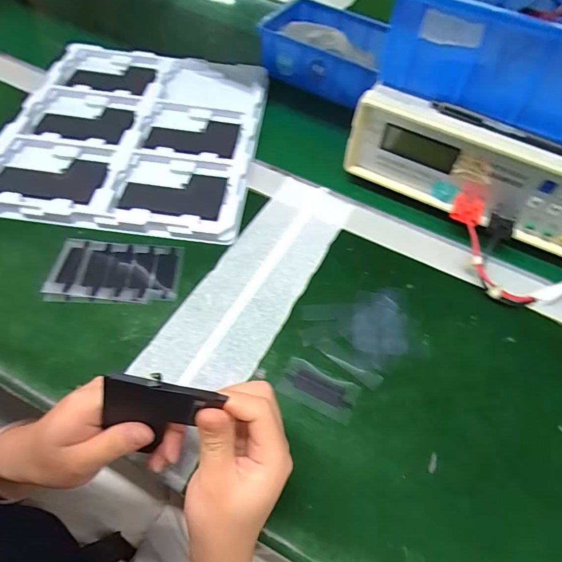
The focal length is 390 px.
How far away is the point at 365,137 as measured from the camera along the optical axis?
432mm

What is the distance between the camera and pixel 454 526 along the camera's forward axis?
10.56 inches

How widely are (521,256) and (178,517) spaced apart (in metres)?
0.459

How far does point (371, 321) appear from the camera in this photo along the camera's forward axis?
365mm

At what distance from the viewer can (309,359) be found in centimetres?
33.5

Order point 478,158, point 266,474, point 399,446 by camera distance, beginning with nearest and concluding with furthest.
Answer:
point 266,474 < point 399,446 < point 478,158

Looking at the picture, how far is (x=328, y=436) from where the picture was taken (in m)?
0.298

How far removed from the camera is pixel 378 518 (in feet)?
0.879

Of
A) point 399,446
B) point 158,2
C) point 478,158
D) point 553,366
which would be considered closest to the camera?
point 399,446

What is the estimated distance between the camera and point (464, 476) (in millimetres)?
287

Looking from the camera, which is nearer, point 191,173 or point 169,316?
point 169,316

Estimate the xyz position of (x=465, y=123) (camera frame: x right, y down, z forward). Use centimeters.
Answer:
(18.1, -15.3, 38.5)

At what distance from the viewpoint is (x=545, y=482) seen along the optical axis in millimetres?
288

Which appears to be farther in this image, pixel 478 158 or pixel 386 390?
pixel 478 158

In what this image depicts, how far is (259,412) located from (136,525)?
32.8 cm

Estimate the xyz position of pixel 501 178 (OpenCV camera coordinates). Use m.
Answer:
(0.221, -0.102, 0.389)

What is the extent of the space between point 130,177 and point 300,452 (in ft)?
1.134

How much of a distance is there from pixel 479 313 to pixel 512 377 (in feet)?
0.222

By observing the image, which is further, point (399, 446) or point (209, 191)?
point (209, 191)

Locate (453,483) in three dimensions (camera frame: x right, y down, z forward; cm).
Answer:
(13.4, 15.7, 28.4)

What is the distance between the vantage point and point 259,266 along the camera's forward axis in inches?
15.45

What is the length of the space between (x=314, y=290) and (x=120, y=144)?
0.288m

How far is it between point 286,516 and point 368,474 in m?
0.069
